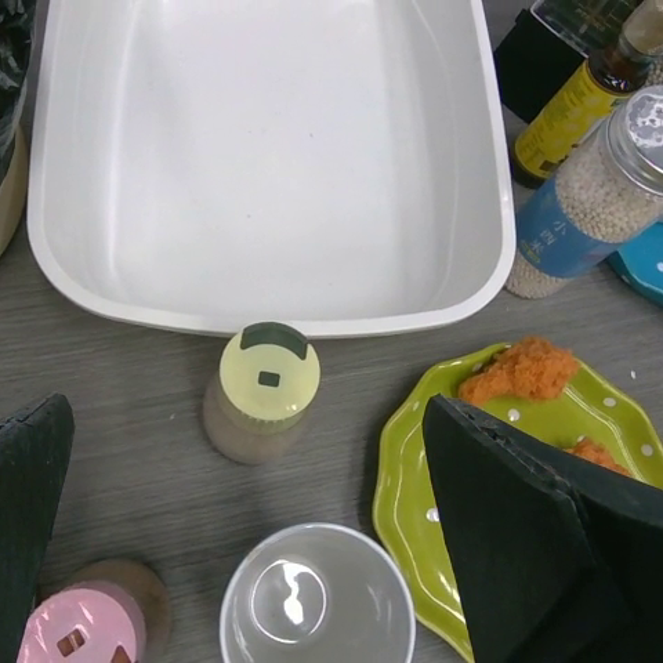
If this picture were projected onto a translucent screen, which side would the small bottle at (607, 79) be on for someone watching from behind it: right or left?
left

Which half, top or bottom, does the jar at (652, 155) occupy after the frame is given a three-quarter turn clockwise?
top

